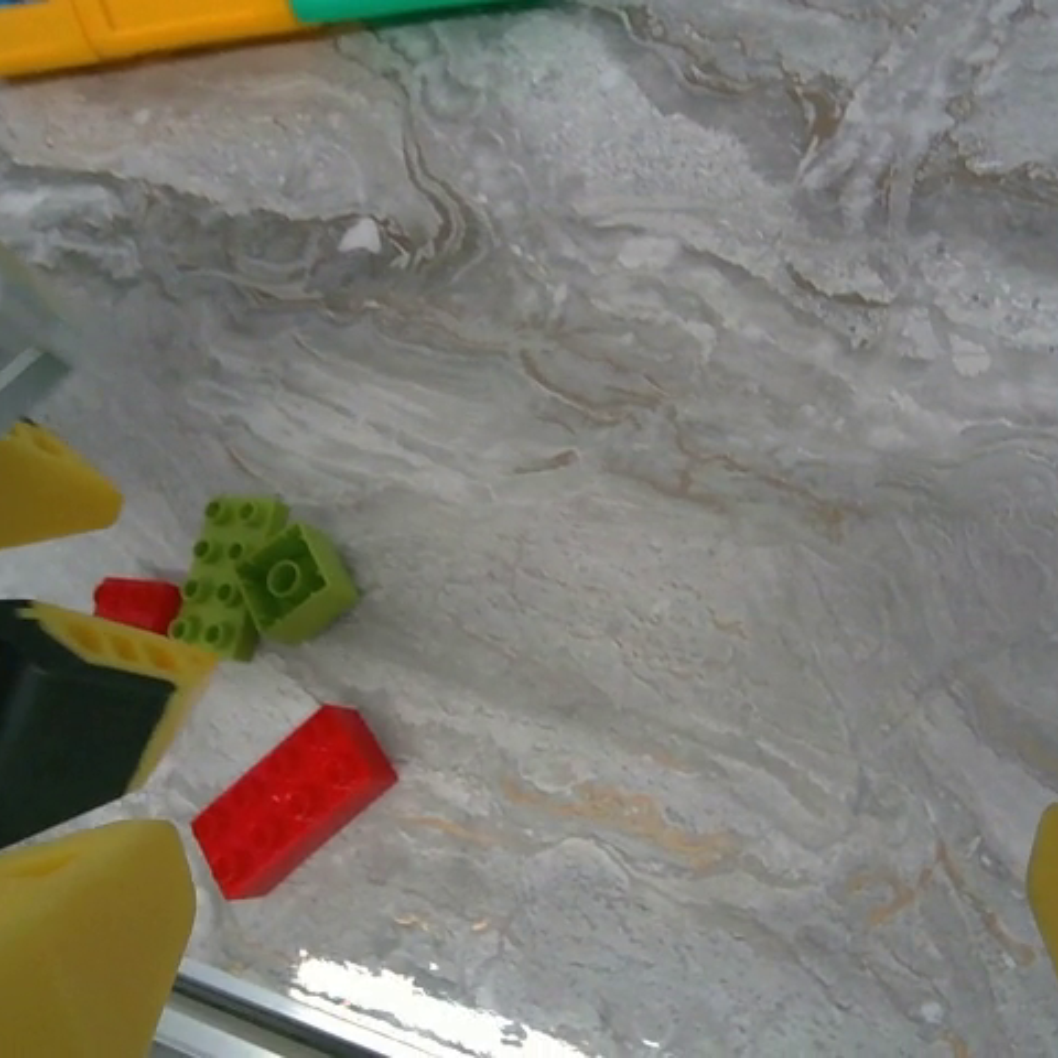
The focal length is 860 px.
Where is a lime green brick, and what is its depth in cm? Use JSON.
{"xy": [296, 583], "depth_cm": 31.8}
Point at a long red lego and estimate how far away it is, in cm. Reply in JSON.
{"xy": [329, 770], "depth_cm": 28.0}
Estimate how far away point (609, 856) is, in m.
0.267
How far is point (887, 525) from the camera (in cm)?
27.3
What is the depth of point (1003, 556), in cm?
26.0
